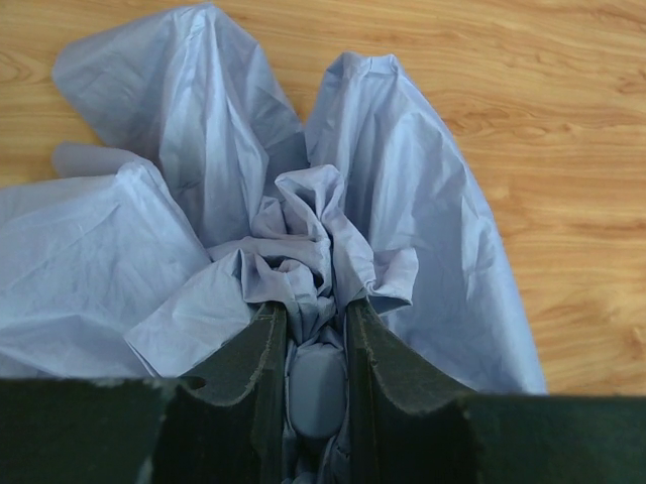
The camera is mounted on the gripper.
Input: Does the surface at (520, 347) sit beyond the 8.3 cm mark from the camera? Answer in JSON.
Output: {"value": true}
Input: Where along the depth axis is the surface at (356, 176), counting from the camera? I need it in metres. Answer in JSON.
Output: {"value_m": 0.206}
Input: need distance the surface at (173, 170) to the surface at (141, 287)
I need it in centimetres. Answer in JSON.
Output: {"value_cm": 7.2}
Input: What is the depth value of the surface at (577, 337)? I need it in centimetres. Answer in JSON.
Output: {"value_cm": 49.4}
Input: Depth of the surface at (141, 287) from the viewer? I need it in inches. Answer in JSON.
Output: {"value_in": 8.0}
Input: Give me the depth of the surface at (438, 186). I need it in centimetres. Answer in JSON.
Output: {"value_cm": 21.2}
